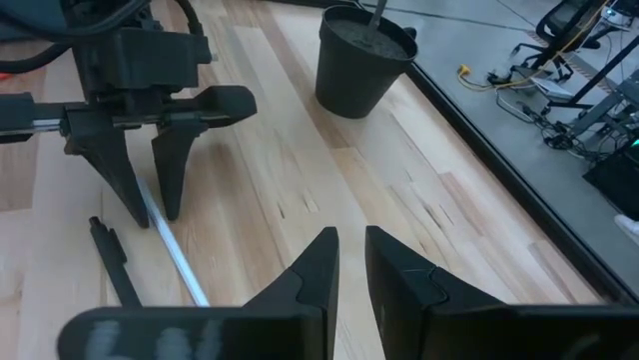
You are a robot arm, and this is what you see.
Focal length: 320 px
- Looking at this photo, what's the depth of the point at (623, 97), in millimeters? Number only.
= 2359
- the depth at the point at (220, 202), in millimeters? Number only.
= 284
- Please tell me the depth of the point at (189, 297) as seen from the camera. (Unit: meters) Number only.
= 0.226
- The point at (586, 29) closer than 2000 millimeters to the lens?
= nope
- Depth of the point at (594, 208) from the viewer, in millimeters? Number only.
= 2052
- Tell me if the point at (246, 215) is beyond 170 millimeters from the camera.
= yep
